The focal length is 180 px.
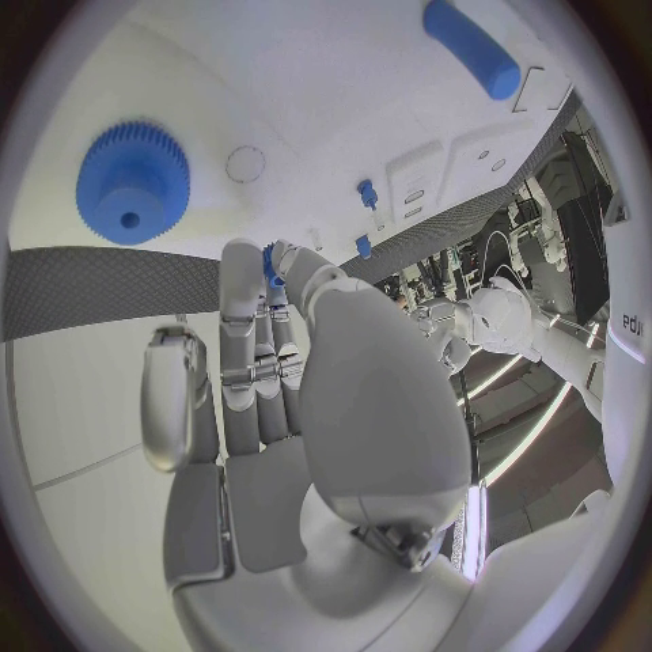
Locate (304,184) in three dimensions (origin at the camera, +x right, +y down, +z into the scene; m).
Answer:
(-0.012, -0.085, 0.121)

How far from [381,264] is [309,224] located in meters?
0.326

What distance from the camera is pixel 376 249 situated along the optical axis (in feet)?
1.080

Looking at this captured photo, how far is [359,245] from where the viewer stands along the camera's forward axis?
0.811 ft

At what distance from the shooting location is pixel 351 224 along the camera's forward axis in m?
0.204

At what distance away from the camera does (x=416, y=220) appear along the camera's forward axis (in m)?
0.242

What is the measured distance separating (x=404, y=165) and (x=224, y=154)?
135mm

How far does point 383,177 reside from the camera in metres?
0.138

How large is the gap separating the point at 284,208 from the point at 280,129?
0.209ft

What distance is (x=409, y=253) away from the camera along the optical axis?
0.444 m

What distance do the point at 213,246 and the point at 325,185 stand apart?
0.105m

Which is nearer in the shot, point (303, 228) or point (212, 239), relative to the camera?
point (212, 239)

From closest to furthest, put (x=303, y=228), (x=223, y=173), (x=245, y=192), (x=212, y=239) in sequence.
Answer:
(x=223, y=173) < (x=245, y=192) < (x=212, y=239) < (x=303, y=228)

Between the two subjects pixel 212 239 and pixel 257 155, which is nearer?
pixel 257 155

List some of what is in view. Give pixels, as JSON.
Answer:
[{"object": "blue gear", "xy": [132, 181]}, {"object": "small blue peg", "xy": [268, 261]}]

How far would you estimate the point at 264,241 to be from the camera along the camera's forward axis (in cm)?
16.9

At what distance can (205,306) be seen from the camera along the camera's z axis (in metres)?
0.259

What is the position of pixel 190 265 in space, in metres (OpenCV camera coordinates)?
(-0.130, -0.049, 0.153)
